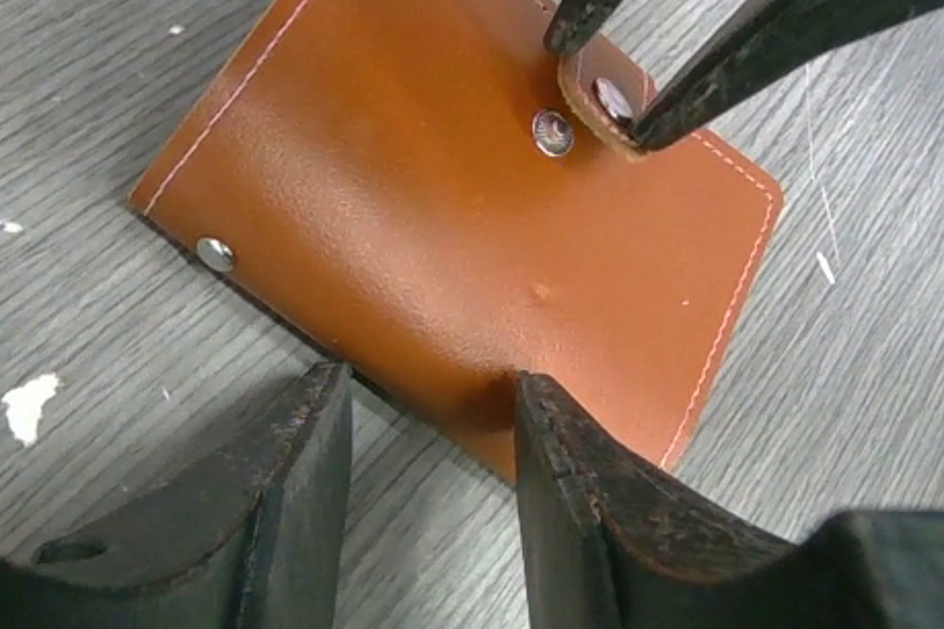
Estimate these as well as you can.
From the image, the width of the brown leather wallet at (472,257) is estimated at 0.104m.
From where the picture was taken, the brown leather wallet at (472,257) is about 0.151m away.
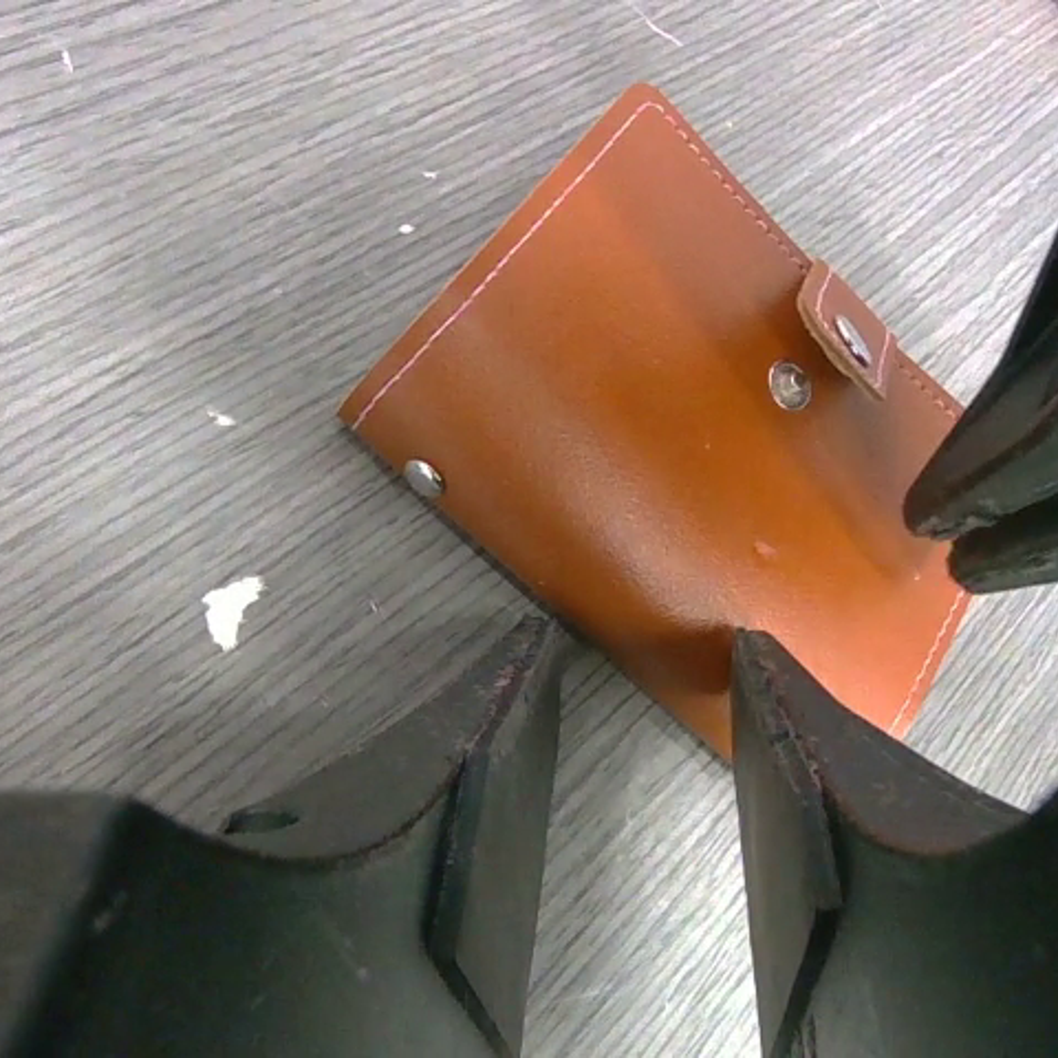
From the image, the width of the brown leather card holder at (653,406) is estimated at 0.102m.
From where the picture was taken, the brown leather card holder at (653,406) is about 0.148m away.
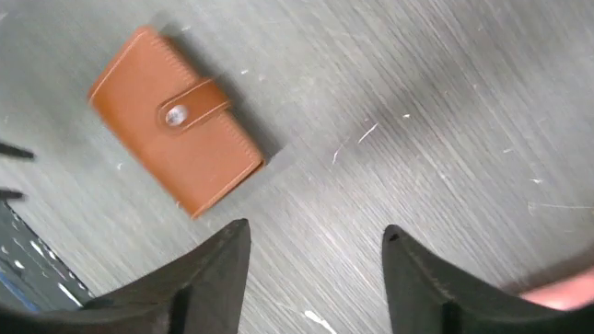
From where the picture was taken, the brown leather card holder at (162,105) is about 0.241m away.
